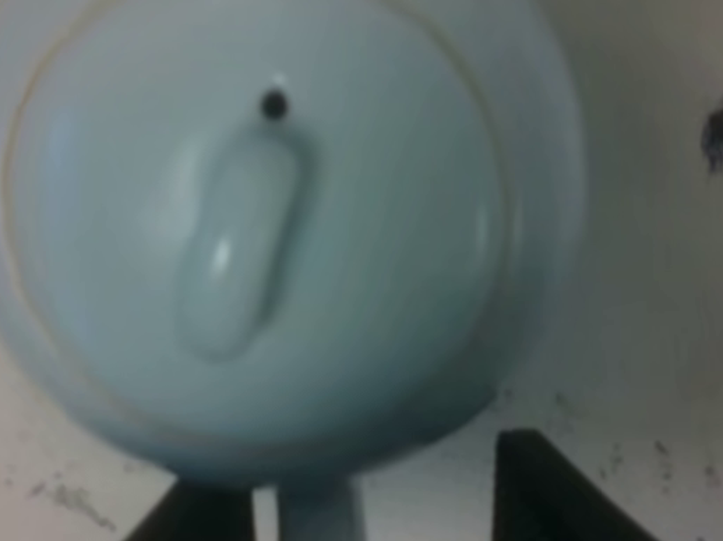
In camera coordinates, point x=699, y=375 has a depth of 16.2 centimetres.
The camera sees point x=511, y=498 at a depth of 10.3 centimetres.
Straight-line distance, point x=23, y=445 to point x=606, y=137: 12.4 centimetres.
